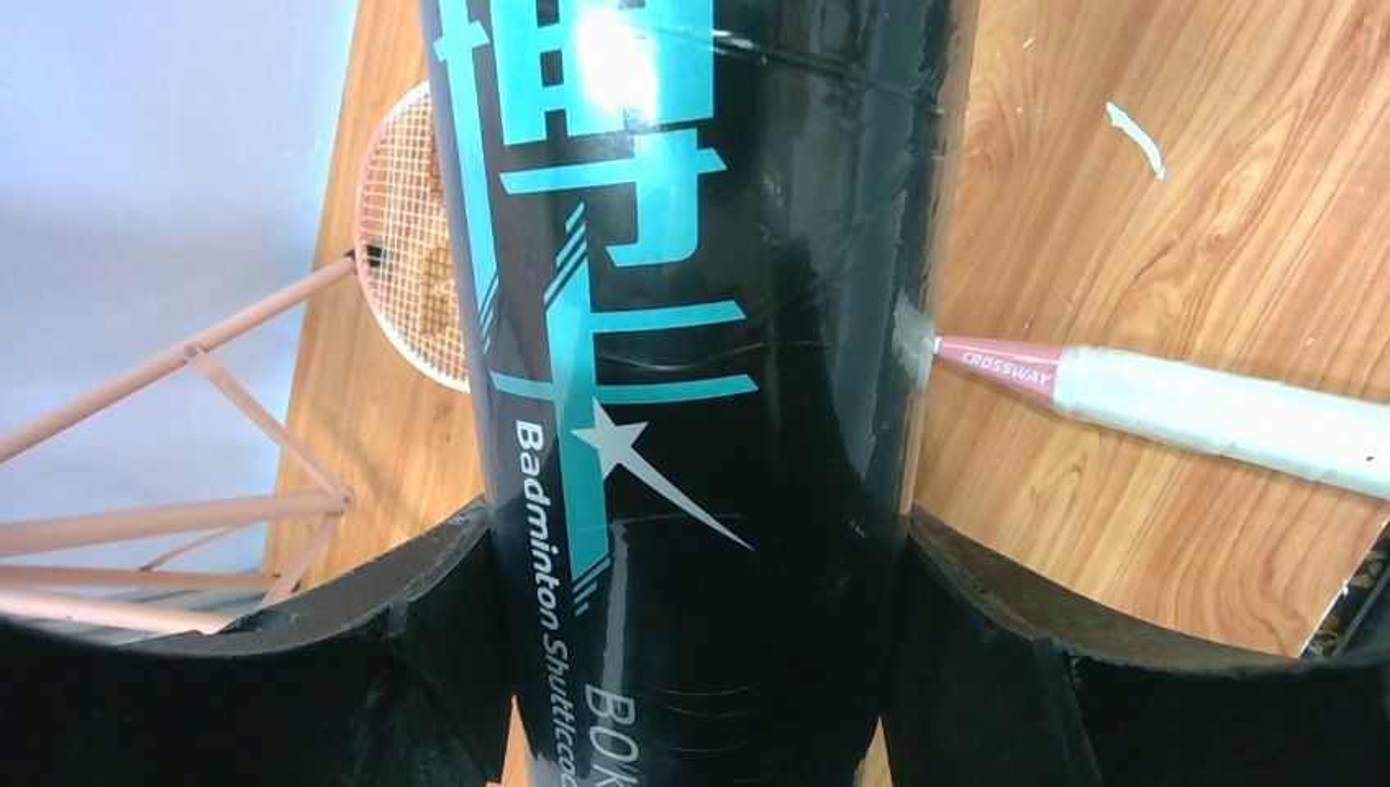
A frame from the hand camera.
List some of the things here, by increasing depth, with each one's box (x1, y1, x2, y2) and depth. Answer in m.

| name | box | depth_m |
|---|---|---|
| badminton racket | [934, 336, 1390, 498] | 0.194 |
| badminton racket | [354, 82, 469, 392] | 0.497 |

